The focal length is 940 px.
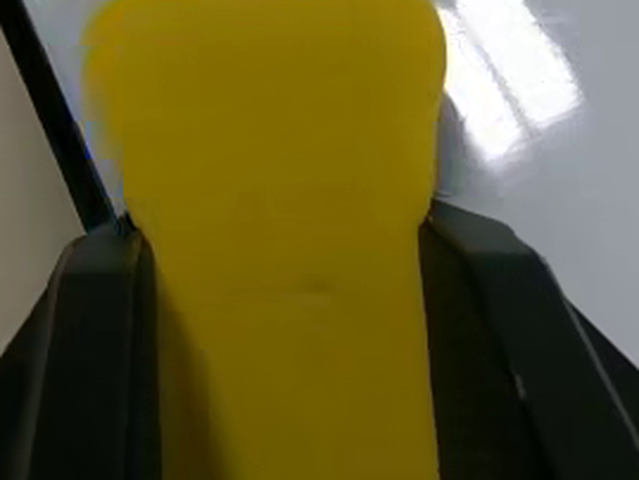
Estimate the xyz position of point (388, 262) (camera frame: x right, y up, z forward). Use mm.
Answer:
(6, -2, 92)

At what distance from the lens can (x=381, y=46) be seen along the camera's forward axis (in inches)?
3.68

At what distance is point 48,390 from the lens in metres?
0.068

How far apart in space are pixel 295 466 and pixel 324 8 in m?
0.044

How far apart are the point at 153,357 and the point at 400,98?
1.37 inches

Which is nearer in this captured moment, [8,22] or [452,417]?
[452,417]

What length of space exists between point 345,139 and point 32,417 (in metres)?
0.041

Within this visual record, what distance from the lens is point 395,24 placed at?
9.4cm

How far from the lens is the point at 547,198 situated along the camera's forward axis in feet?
0.366

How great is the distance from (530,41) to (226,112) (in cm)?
4.1

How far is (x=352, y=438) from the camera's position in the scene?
8.9 centimetres

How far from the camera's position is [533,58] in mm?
113

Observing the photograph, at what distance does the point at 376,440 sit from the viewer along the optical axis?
0.090 meters

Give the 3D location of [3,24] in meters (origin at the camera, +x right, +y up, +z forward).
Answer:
(-0.041, 0.028, 0.117)

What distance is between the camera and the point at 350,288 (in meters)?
0.091

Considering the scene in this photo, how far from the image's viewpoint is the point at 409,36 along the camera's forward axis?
0.094 m

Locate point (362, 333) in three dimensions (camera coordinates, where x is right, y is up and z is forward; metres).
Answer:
(0.004, -0.009, 0.090)

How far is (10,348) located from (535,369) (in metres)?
0.041

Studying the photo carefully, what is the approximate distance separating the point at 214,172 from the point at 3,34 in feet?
0.148
